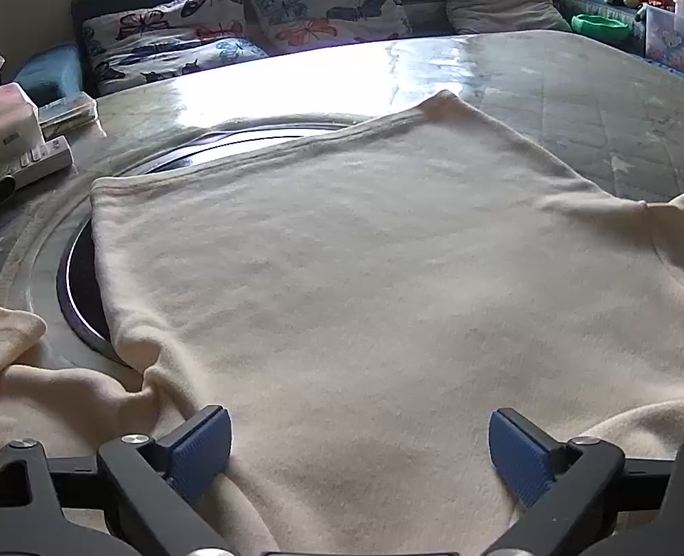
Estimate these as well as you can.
[INFO] grey quilted star-pattern cover (x, y): (x=634, y=110)
[INFO] remote in frame: True.
[INFO] the spot at pixel (x=578, y=523) camera distance: 67 mm.
